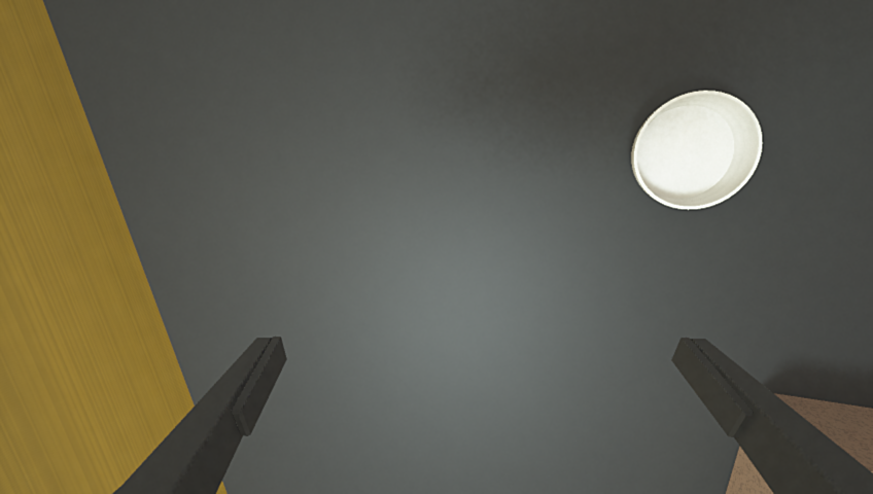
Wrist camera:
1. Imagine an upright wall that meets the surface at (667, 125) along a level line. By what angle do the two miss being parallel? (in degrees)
90
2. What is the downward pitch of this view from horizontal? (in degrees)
74
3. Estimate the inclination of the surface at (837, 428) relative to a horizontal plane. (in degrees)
90
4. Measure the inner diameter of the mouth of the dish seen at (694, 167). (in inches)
2.3
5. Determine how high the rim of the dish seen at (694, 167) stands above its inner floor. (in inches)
0.6
